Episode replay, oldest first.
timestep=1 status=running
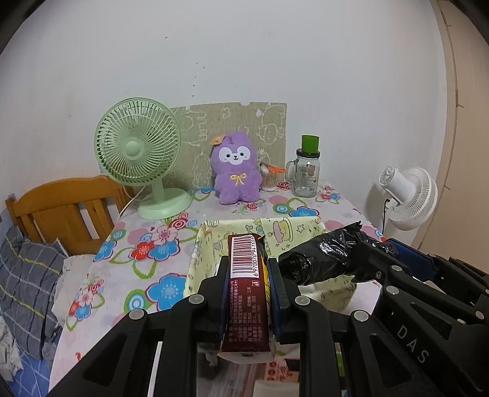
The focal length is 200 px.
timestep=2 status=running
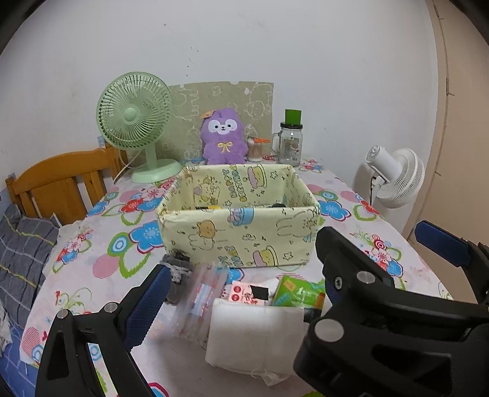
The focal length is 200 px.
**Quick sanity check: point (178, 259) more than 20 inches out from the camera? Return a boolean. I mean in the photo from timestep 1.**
False

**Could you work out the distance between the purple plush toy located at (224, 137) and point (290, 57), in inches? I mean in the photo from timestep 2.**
Best guess: 15.7 inches.

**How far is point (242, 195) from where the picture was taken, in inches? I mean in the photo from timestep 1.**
Point (242, 195) sits about 21.7 inches away.

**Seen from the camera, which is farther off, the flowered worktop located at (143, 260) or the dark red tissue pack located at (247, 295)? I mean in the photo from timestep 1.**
Looks like the flowered worktop.

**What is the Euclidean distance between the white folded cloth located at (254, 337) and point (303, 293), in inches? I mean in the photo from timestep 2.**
roughly 2.7 inches

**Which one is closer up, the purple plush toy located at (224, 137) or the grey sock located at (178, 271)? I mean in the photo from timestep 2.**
That's the grey sock.

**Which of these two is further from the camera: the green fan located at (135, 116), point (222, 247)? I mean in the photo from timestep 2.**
I'd go with the green fan located at (135, 116).

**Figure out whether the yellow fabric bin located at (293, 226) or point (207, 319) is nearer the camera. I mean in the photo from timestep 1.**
That would be point (207, 319).

